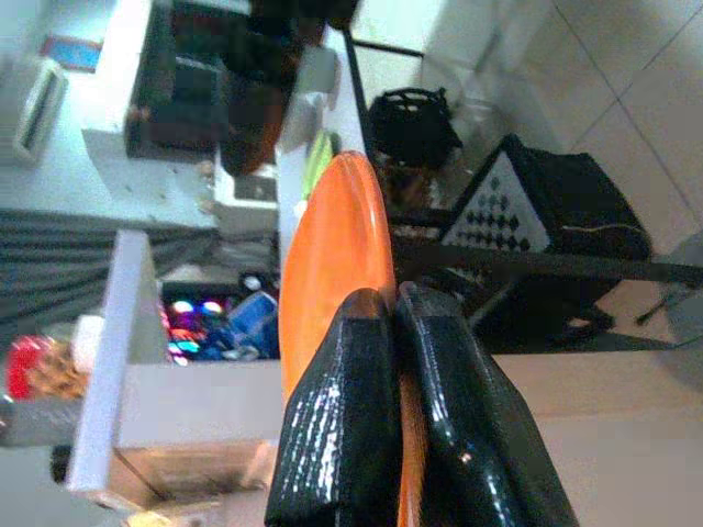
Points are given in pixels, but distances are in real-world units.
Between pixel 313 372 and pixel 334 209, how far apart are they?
10.9cm

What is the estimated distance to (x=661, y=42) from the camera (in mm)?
937

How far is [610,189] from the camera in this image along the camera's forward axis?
1055mm

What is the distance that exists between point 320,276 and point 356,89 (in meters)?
0.587

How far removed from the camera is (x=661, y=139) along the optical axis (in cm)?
93.5

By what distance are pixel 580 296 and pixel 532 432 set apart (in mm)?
1114

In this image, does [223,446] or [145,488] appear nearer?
[223,446]

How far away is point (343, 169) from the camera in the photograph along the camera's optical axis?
0.150m

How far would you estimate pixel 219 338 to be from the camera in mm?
1302

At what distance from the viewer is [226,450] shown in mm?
582

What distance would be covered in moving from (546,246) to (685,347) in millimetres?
327

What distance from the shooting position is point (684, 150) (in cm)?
88.5

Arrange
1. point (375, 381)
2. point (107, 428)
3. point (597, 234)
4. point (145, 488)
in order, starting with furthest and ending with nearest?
point (597, 234) > point (145, 488) > point (107, 428) > point (375, 381)

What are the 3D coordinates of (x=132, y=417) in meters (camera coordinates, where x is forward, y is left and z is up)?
(0.516, 0.257, -0.181)

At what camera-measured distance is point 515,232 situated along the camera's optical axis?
1.010 meters

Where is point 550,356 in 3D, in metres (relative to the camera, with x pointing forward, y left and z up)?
(0.763, -0.337, -0.162)

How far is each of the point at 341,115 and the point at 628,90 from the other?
711mm

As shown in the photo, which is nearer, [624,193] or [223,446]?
[223,446]

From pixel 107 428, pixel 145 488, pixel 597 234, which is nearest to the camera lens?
pixel 107 428

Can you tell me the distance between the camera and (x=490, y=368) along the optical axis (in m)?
0.069

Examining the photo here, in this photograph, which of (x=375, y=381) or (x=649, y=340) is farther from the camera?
(x=649, y=340)

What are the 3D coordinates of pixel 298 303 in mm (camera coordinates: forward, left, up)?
(226, 28, -21)

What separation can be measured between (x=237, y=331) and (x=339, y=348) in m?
1.262
